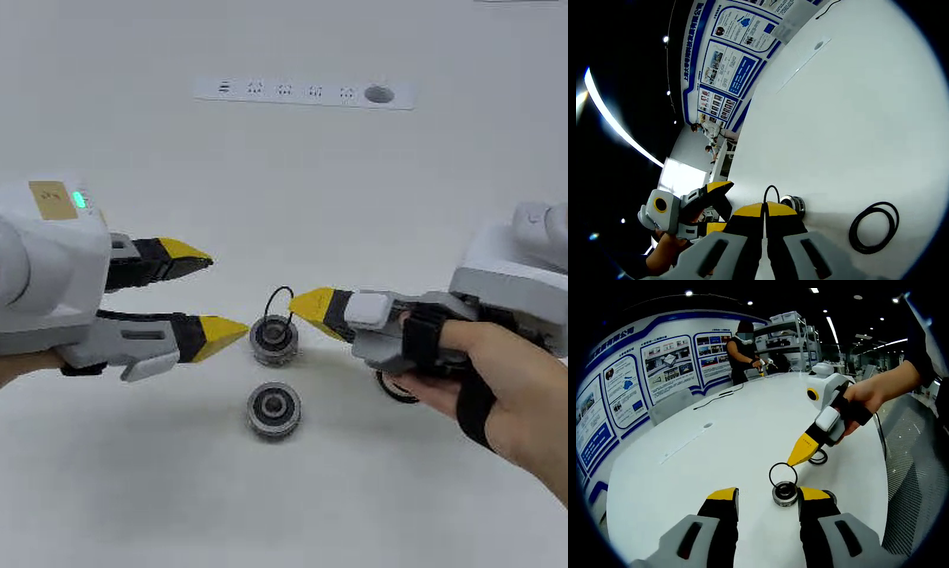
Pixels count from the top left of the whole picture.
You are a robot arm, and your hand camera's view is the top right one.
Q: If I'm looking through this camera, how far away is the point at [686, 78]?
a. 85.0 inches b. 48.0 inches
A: a. 85.0 inches
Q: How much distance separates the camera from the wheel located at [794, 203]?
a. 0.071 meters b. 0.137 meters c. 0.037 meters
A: b. 0.137 meters
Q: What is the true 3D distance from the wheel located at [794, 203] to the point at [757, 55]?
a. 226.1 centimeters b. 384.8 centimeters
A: a. 226.1 centimeters
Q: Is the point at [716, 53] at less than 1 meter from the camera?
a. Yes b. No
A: b. No
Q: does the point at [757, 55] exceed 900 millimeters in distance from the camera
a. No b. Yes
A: b. Yes
